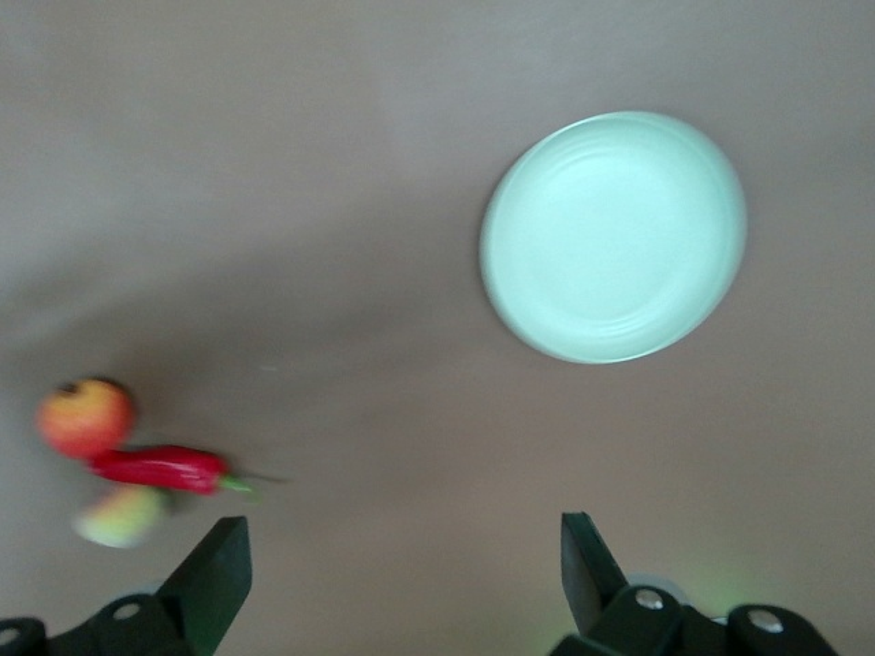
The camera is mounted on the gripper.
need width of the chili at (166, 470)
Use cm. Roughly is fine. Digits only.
4
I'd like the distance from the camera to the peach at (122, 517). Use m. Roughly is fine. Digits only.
0.55
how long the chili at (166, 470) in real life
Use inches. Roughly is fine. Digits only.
6
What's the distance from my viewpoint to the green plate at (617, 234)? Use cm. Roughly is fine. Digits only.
49
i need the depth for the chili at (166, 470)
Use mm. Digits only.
558
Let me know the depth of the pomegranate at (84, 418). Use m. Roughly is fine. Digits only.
0.52
